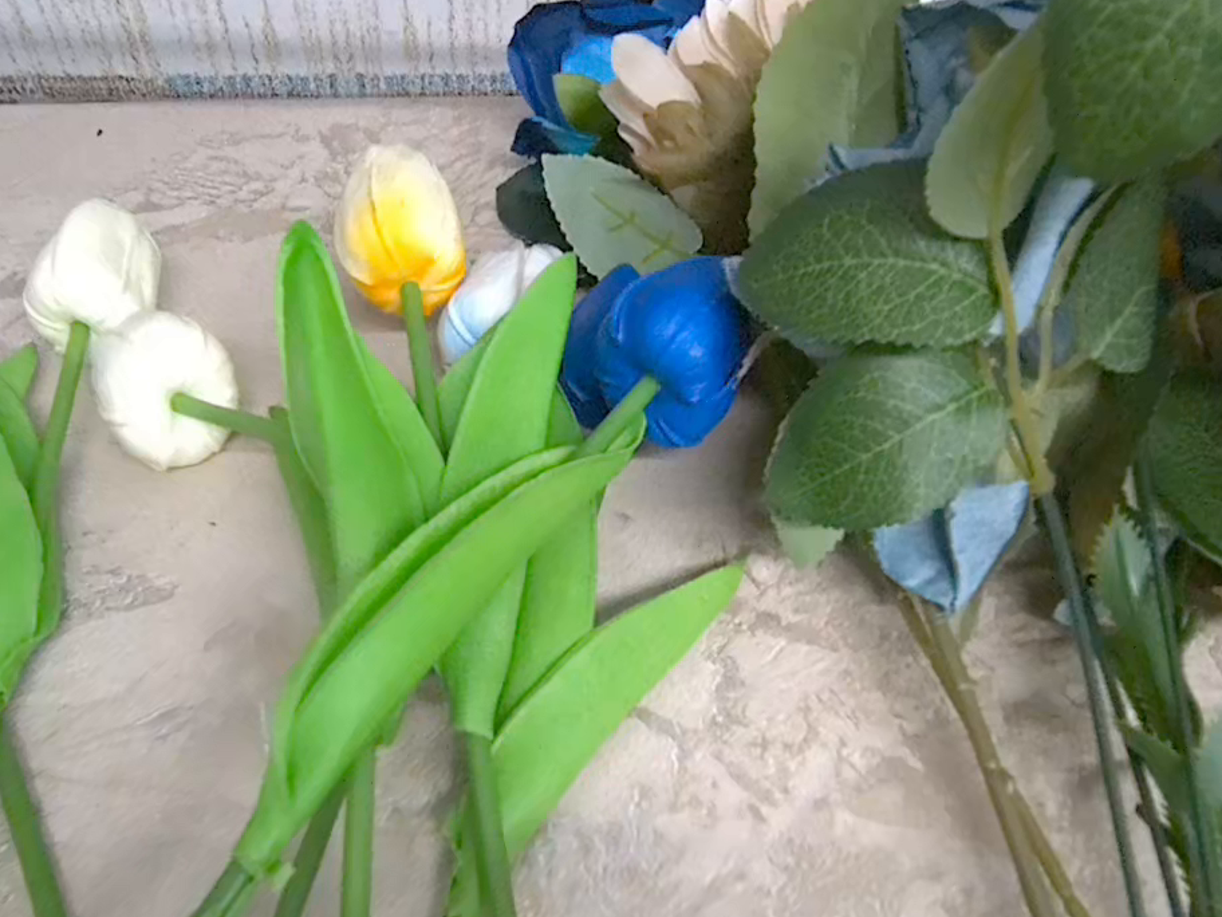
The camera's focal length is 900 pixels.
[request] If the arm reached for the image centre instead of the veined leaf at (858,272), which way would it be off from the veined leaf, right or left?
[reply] left
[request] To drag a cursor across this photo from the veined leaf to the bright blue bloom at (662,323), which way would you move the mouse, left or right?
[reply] left
